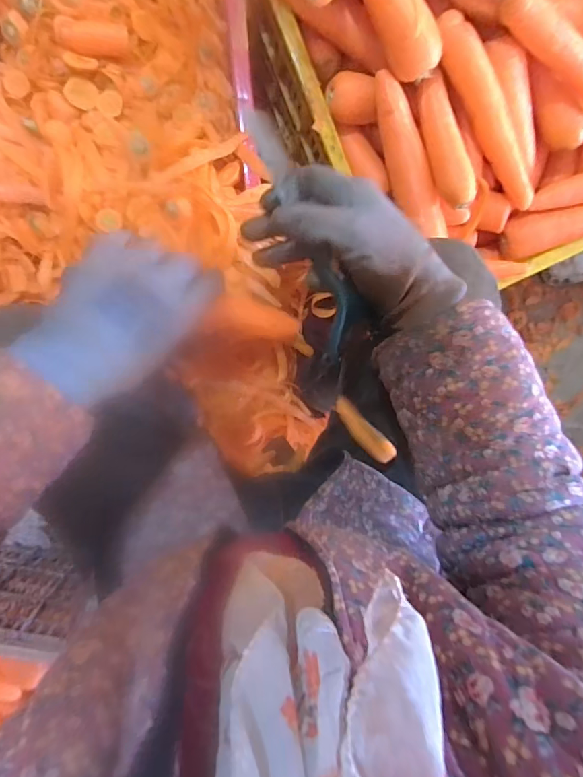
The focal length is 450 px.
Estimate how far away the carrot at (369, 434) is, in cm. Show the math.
Edges: (336, 402), (393, 459)
Real span ≈ 7.4 cm
Apparent span = √((393 - 336)² + (459 - 402)²) = 81 px
Depth = focal length × real span / apparent span = 450 × 7.4 / 81 = 41.1 cm
